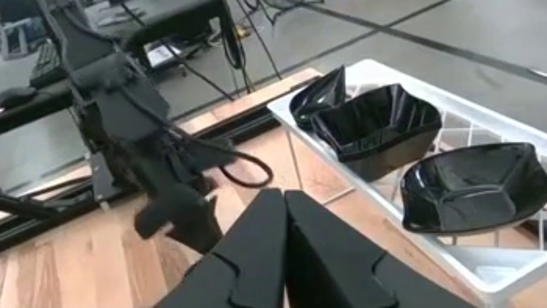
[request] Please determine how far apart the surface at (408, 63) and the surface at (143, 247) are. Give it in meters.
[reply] 2.54 meters.
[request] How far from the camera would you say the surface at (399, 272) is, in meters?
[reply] 0.07 meters.
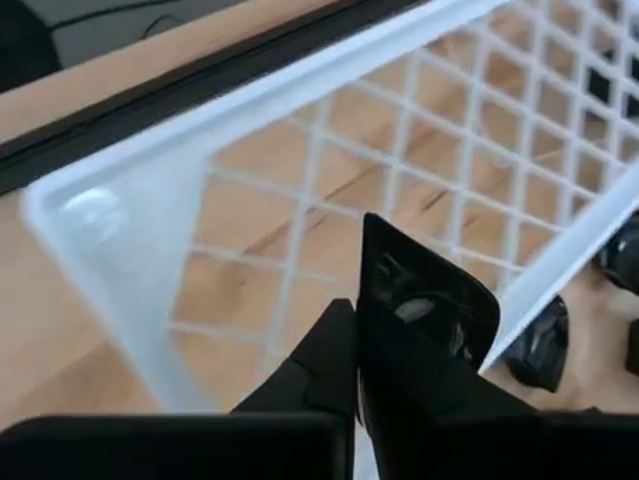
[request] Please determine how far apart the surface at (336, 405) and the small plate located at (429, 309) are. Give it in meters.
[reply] 0.06 meters.
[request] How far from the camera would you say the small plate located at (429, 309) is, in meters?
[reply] 0.12 meters.
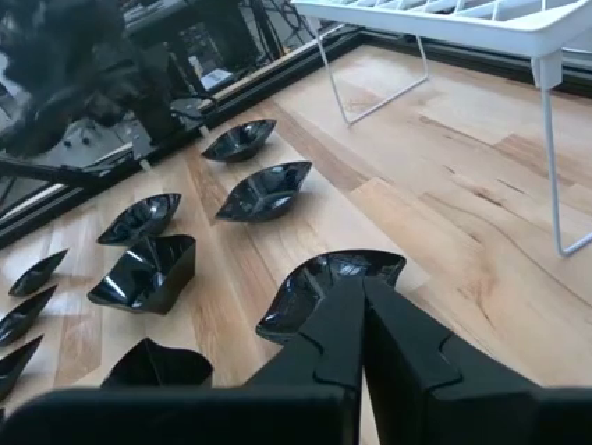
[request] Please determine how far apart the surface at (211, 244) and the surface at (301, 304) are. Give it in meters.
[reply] 0.19 meters.
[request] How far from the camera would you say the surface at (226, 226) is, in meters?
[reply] 0.49 meters.
